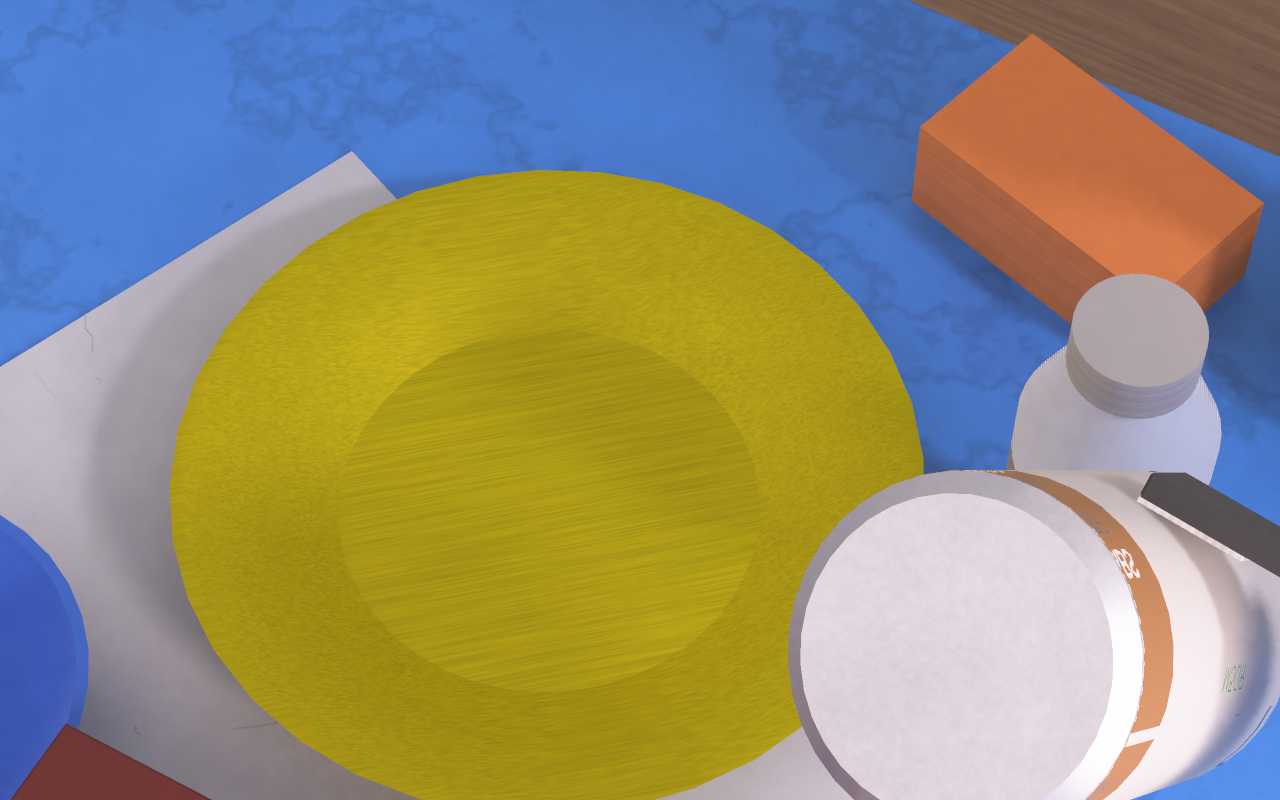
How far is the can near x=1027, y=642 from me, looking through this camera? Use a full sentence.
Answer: The z-distance from the camera to the can near x=1027, y=642 is 55.9 cm.
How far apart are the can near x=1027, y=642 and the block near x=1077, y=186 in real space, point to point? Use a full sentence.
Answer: The actual distance between the can near x=1027, y=642 and the block near x=1077, y=186 is close to 30.3 cm.
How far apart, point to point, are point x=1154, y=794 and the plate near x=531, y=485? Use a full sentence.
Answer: Point x=1154, y=794 and the plate near x=531, y=485 sit about 17.6 cm from each other.
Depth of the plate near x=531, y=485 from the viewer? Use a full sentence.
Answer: From where the picture was taken, the plate near x=531, y=485 is about 82.6 cm away.
